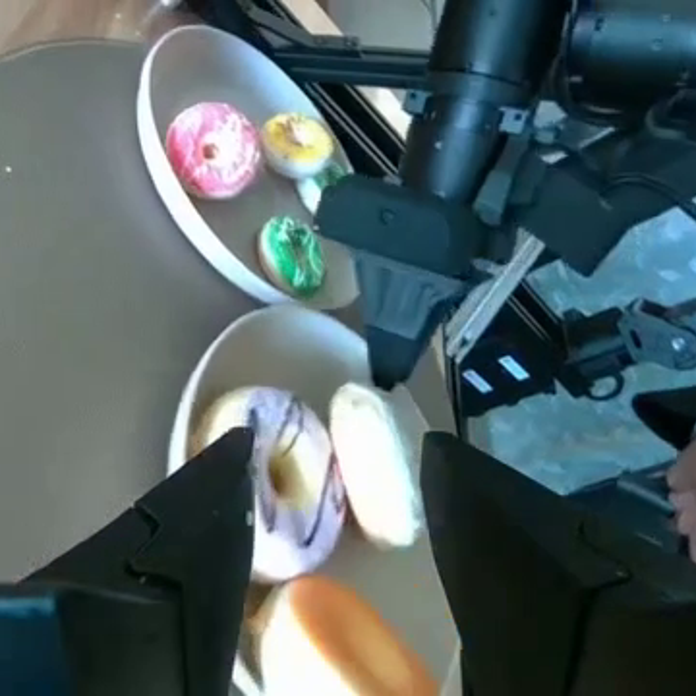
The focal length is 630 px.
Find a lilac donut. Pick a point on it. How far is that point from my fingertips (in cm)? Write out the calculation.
Where the fingertips would meet: pixel (352, 463), depth ≈ 11.0 cm
Lilac donut: pixel (296, 476), depth ≈ 27.8 cm
Forward = object depth - fingertip depth = 27.8 - 11.0 = 16.8 cm
Right of the fingertips ≈ -0.9 cm
Down from the fingertips ≈ 3.5 cm
Distance = sqrt(forward^2 + right^2 + down^2) = sqrt(16.8^2 + (-0.9)^2 + 3.5^2) = 17.2 cm
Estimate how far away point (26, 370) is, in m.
0.24
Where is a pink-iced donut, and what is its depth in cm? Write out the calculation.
Location: (209, 136)
Edge pixels: (213, 103), (213, 198)
Apparent size = 198 - 103 = 95 px
Physical size ≈ 5.6 cm
Depth = focal length * physical size / apparent size = 630 * 5.6 / 95 = 37.1 cm
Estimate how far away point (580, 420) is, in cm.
260.3
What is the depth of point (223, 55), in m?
0.41
